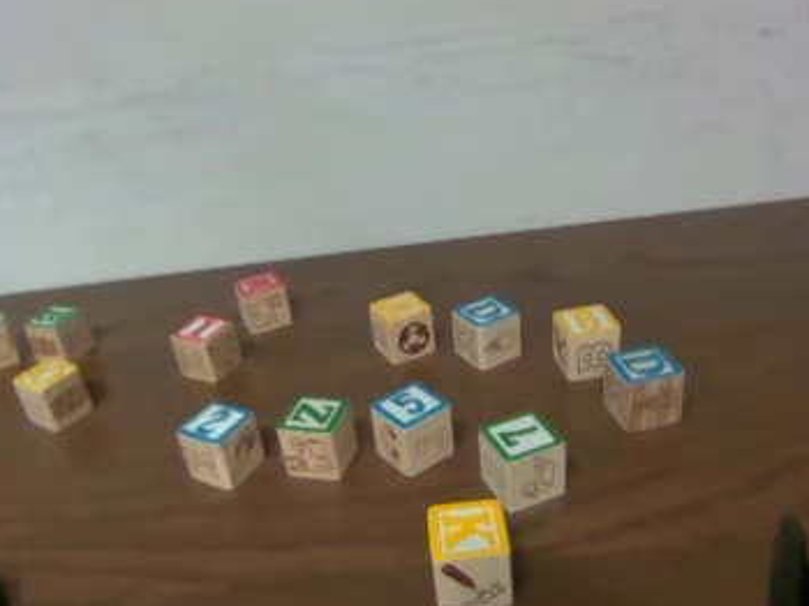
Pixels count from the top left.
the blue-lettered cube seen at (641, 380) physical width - 3.8 cm
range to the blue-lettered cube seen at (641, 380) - 36.7 cm
